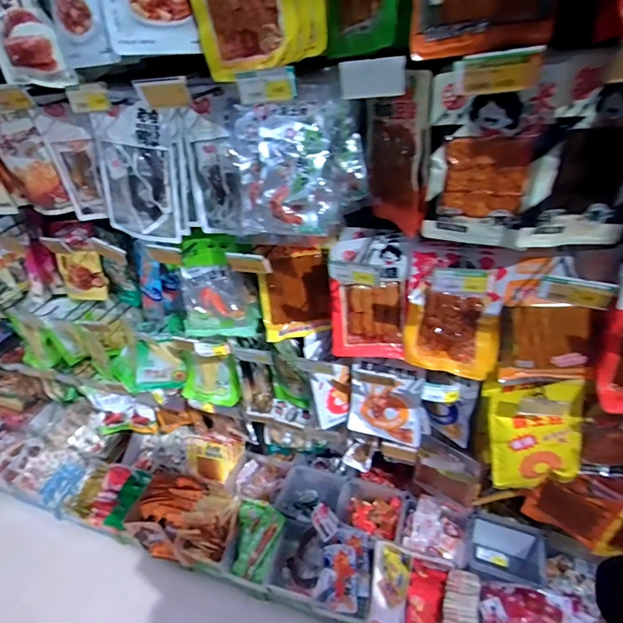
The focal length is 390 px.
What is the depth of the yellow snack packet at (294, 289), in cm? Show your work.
Opposite edges: (279, 245), (279, 342)
True size ≈ 24.0 cm
Size in pixels = 342 - 245 = 97 px
Distance from the camera = focal length · true size / size in pixels = 390 · 24.0 / 97 = 96.5 cm
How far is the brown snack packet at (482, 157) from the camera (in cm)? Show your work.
Opposite edges: (501, 93), (468, 243)
True size ≈ 24.2 cm
Size in pixels = √((501 - 468)² + (243 - 93)²) = 154 px
Distance from the camera = focal length · true size / size in pixels = 390 · 24.2 / 154 = 61.3 cm
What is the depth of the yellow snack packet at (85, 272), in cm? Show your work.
Opposite edges: (55, 253), (108, 298)
True size ≈ 20.4 cm
Size in pixels = √((108 - 55)² + (298 - 253)²) = 70 px
Distance from the camera = focal length · true size / size in pixels = 390 · 20.4 / 70 = 113.7 cm
